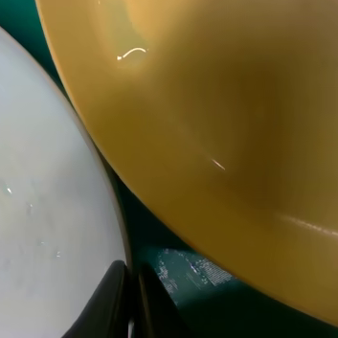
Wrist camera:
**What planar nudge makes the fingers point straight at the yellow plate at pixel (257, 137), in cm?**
Right by 3.6 cm; up by 4.2 cm

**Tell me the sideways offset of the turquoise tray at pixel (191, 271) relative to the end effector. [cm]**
Right by 2.1 cm

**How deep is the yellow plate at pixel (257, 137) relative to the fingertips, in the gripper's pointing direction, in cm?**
1.1 cm

